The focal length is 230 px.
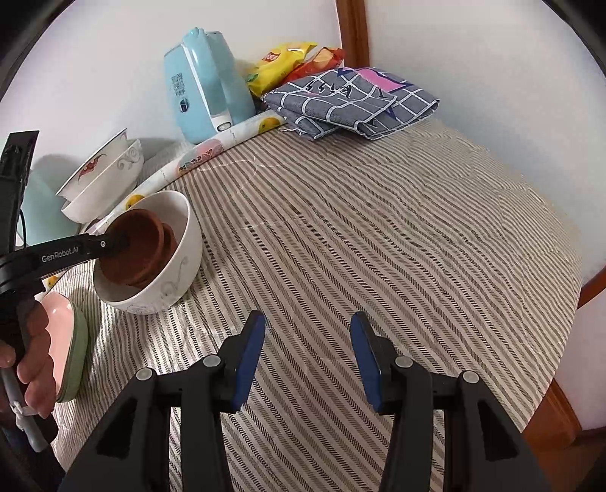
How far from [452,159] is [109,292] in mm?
430

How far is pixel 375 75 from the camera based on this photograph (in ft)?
1.077

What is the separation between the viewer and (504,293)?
0.511 ft

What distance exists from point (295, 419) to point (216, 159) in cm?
35.1

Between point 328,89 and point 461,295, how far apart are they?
1.174ft

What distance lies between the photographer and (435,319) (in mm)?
157

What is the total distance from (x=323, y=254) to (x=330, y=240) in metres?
0.016

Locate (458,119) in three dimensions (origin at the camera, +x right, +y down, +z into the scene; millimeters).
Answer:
(343, -315, 377)

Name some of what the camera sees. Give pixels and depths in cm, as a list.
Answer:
- striped tablecloth (378, 235): 20.6 cm

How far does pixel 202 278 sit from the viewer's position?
0.204 m

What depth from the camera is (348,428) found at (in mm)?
126

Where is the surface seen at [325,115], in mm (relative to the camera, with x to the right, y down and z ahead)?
(24, -184, 262)

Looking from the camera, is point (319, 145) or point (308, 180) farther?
point (319, 145)

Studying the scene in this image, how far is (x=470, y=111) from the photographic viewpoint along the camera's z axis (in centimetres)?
33.8

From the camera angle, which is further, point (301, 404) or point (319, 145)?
point (319, 145)

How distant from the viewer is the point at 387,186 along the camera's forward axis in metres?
0.239

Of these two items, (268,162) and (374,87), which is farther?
(374,87)

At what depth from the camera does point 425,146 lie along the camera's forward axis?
280 mm
